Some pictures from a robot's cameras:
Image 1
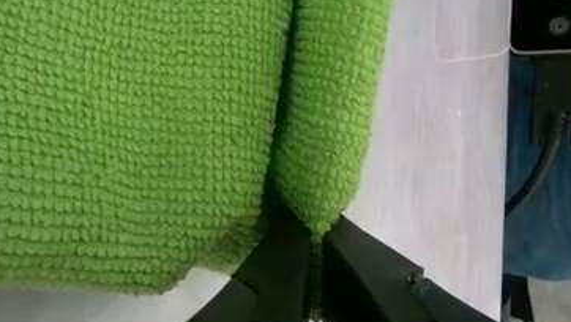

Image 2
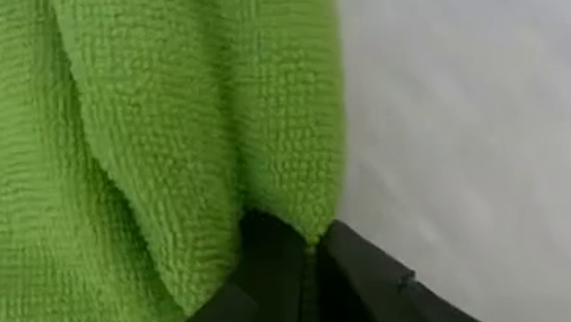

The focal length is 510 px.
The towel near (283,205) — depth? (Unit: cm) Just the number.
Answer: 9.9
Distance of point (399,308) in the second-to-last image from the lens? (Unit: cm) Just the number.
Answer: 6.6
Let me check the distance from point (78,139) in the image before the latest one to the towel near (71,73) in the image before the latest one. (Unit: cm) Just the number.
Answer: 1.2
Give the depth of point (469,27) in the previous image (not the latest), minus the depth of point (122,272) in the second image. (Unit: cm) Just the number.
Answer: 10.3
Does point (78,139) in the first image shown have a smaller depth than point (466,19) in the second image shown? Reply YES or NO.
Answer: YES
